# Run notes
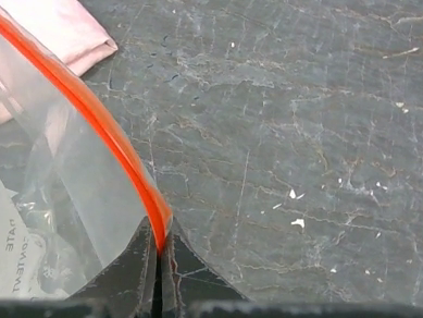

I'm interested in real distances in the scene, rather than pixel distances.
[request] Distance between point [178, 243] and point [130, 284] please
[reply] About 3.0 cm
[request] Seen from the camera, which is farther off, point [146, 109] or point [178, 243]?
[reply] Point [146, 109]
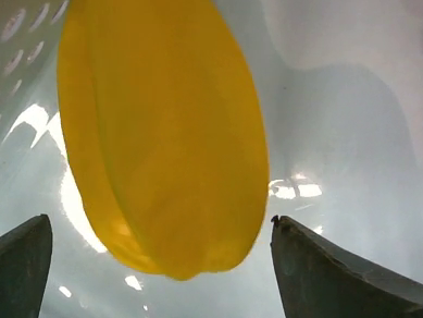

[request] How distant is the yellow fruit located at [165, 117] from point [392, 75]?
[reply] About 8.4 cm
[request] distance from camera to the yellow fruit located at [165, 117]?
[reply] About 11.9 cm
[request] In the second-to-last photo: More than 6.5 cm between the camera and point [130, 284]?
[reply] Yes
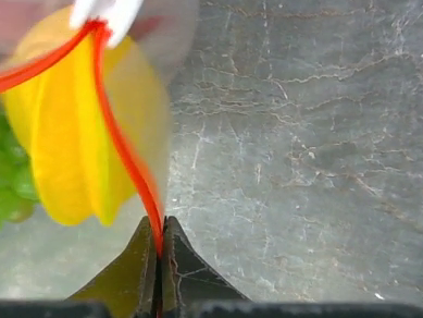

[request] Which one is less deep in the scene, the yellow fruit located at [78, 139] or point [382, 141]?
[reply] The yellow fruit located at [78, 139]
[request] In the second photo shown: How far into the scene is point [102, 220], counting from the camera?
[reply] About 12.0 cm
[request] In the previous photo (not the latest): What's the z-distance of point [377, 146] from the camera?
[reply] About 16.6 cm
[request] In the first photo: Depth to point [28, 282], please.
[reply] About 35.6 cm
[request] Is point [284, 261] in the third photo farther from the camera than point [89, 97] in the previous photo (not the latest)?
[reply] Yes
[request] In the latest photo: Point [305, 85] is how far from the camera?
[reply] About 25.3 cm
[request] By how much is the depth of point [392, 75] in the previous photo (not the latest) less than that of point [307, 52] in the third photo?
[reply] 9.4 cm
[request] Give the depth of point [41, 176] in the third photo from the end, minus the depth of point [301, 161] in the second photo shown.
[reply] 21.2 cm
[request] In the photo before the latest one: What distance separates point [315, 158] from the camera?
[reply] About 16.7 cm
